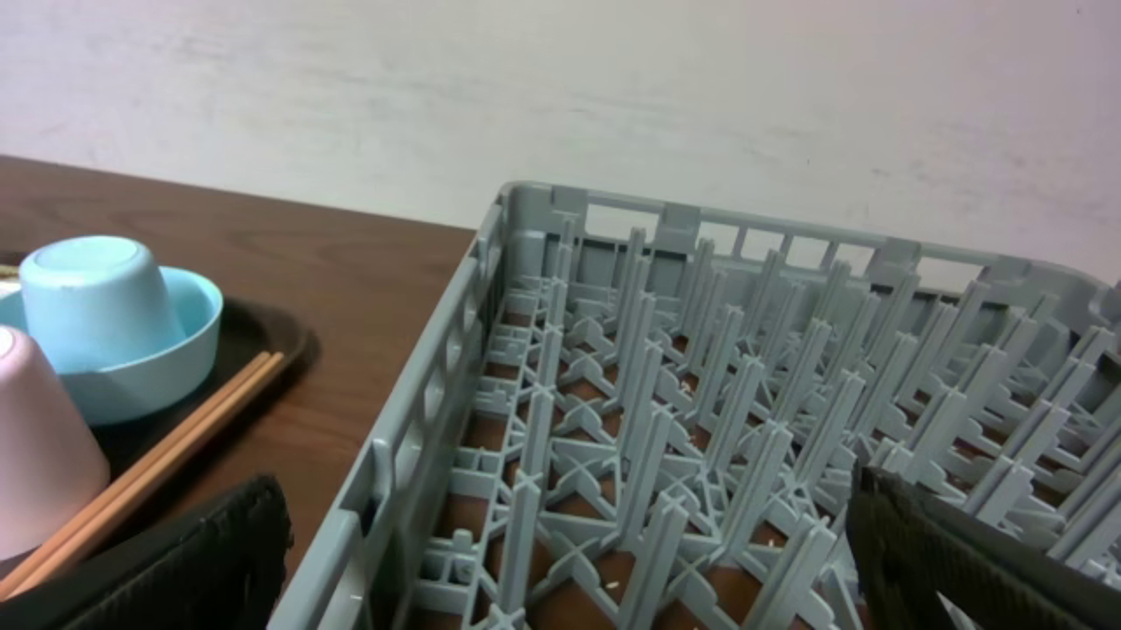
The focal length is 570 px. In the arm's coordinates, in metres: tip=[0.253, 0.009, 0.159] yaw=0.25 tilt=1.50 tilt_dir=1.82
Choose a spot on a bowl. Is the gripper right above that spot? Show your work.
Bowl: at (144, 389)
Going straight down, the gripper lands: below the image
Error right in the image: about -0.212 m
Error up in the image: about 0.180 m
Image right, in the arm's axes = (cos(yaw), sin(yaw)) = (cos(0.25), sin(0.25)) = (0.969, 0.247)
Image up, in the arm's axes = (-sin(yaw), cos(yaw)) = (-0.247, 0.969)
Move = error right * image right + error up * image up = -0.212 * (0.969, 0.247) + 0.180 * (-0.247, 0.969) = (-0.250, 0.122) m
New position = tip + move = (0.253, 0.009) + (-0.250, 0.122) = (0.003, 0.131) m
Length of the move = sqrt((-0.250)^2 + 0.122^2) = 0.278 m
Lined up (within 0.02 m)? 0.278 >= 0.02, so no
